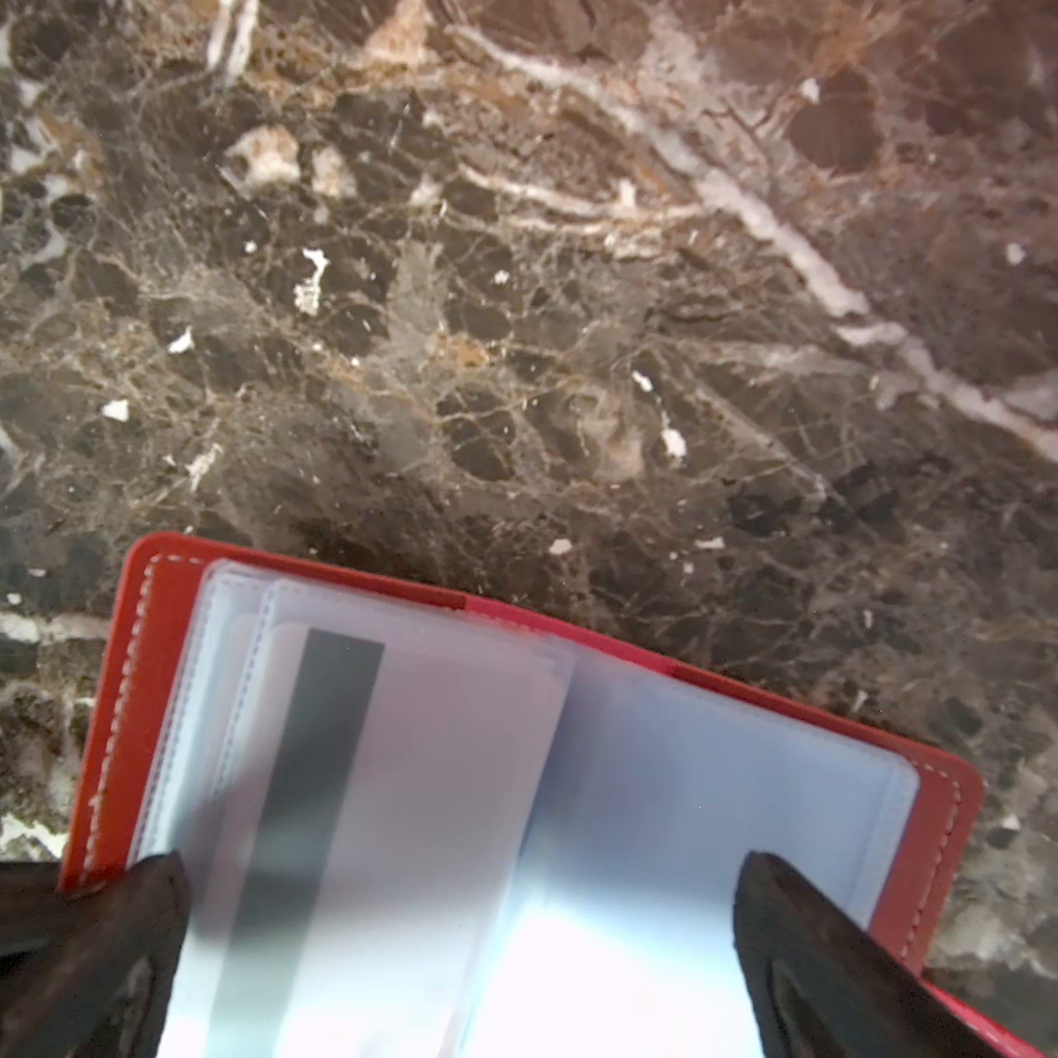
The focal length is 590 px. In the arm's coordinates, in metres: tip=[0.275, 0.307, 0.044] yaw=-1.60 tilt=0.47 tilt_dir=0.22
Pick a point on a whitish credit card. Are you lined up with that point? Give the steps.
Whitish credit card: at (412, 758)
Spot straight below the gripper: (465, 847)
Offset right in the picture ≈ -0.009 m
Offset up in the picture ≈ 0.016 m
Picture right, in the arm's axes = (cos(yaw), sin(yaw)) = (cos(-1.60), sin(-1.60)) = (-0.029, -1.000)
Picture up, in the arm's axes = (-sin(yaw), cos(yaw)) = (1.000, -0.029)
Move = offset right * picture right + offset up * picture up = -0.009 * (-0.029, -1.000) + 0.016 * (1.000, -0.029) = (0.016, 0.009) m
Target = tip + move = (0.275, 0.307) + (0.016, 0.009) = (0.291, 0.316) m
Length of the move = sqrt(0.016^2 + 0.009^2) = 0.018 m
Lined up (within 0.02 m)? 0.018 < 0.02, so yes
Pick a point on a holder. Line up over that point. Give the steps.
Holder: at (165, 659)
Spot straight below the gripper: (465, 847)
Offset right in the picture ≈ -0.046 m
Offset up in the picture ≈ 0.034 m
Picture right, in the arm's axes = (cos(yaw), sin(yaw)) = (cos(-1.60), sin(-1.60)) = (-0.029, -1.000)
Picture up, in the arm's axes = (-sin(yaw), cos(yaw)) = (1.000, -0.029)
Move = offset right * picture right + offset up * picture up = -0.046 * (-0.029, -1.000) + 0.034 * (1.000, -0.029) = (0.035, 0.045) m
Target = tip + move = (0.275, 0.307) + (0.035, 0.045) = (0.310, 0.352) m
Length of the move = sqrt(0.035^2 + 0.045^2) = 0.057 m
Lined up to begin with (within 0.02 m)? 0.057 >= 0.02, so no
